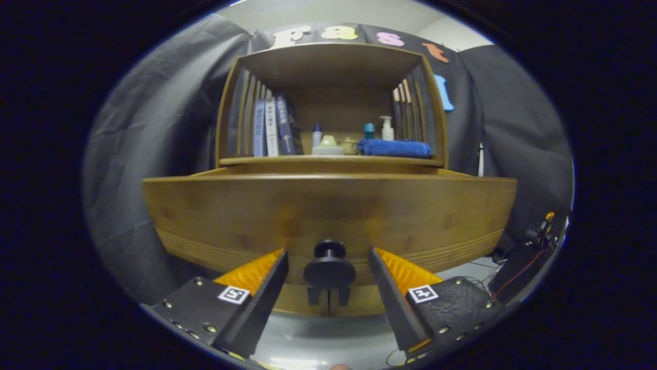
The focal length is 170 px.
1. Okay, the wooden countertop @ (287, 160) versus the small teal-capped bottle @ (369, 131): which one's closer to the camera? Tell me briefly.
Looks like the wooden countertop.
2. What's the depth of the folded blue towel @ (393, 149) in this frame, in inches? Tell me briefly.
14.8 inches.
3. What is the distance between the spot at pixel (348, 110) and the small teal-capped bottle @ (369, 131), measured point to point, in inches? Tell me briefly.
Straight line: 6.9 inches.
